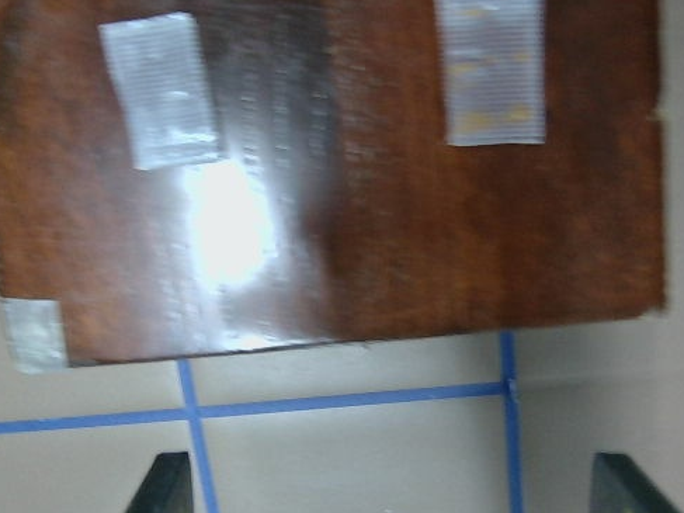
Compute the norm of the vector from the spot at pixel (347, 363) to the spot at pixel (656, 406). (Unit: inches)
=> 9.0 inches
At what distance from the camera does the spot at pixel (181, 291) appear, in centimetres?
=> 25.5 centimetres
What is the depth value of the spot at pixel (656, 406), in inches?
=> 19.0 inches
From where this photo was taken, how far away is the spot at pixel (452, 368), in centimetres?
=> 48.6 centimetres
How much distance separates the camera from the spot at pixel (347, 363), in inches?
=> 19.3 inches
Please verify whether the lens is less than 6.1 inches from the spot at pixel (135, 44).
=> no
